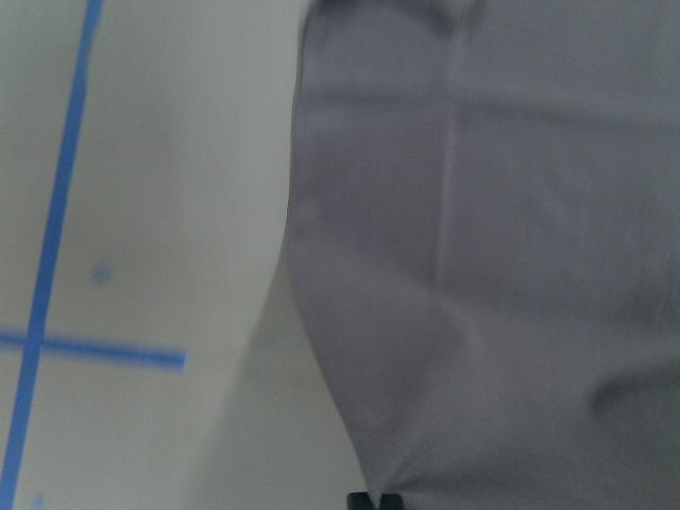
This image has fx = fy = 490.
What depth would a depth sensor at the camera report for the spot at (47, 255)?
Around 12.0 inches.
Tell me the distance between the camera and the spot at (72, 205).
Around 12.3 inches.
distance from camera to the spot at (146, 369)?
Around 12.1 inches.
